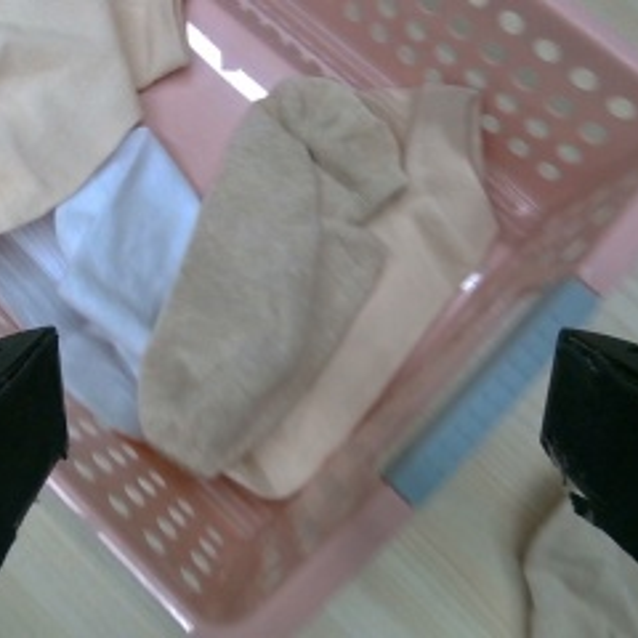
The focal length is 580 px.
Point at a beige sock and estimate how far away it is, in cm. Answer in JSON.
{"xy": [285, 259], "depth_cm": 23.3}
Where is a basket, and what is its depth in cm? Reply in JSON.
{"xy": [594, 126], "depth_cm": 19.7}
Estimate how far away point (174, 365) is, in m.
0.219
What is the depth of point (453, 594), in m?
0.233
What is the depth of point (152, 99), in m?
0.265
